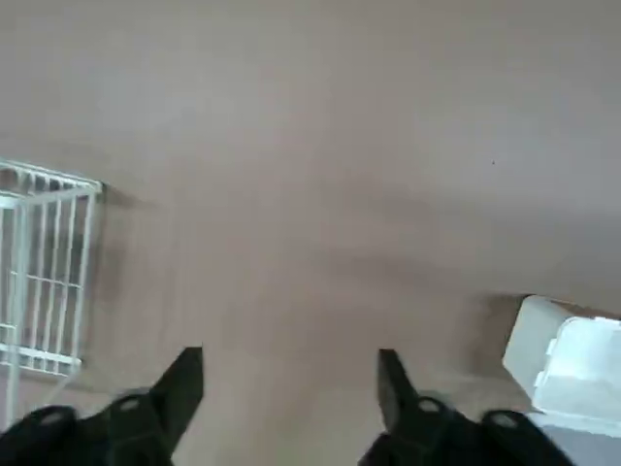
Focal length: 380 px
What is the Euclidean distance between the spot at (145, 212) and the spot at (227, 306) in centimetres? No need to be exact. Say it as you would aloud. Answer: Nineteen centimetres.
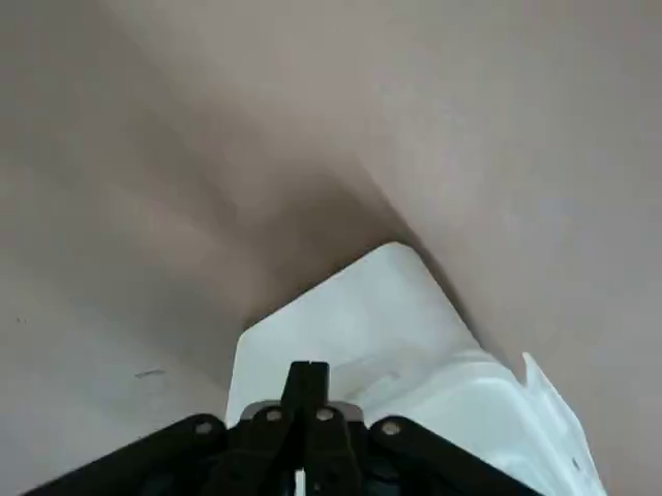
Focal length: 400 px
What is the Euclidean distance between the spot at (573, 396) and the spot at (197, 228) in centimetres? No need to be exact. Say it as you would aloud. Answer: Thirty-five centimetres.
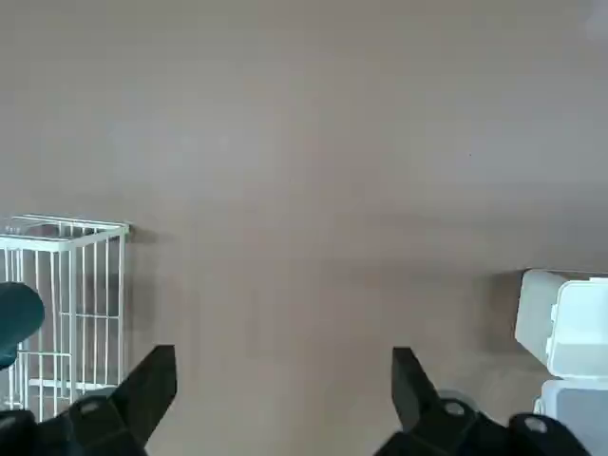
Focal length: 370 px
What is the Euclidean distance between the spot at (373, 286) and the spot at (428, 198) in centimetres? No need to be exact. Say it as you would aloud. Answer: Eighteen centimetres.
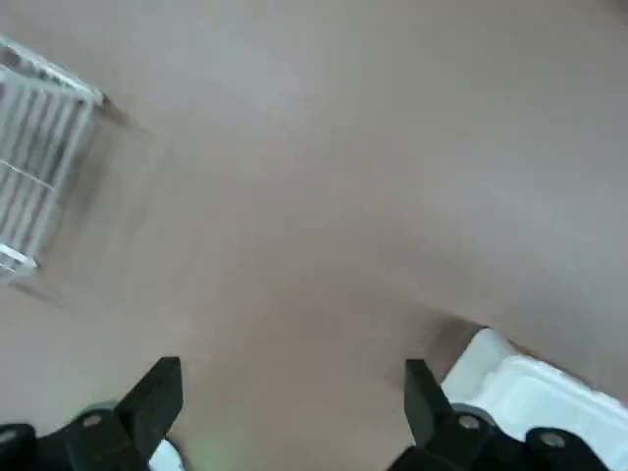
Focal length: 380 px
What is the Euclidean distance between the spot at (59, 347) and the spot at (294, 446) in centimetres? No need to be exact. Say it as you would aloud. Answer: Forty-five centimetres.
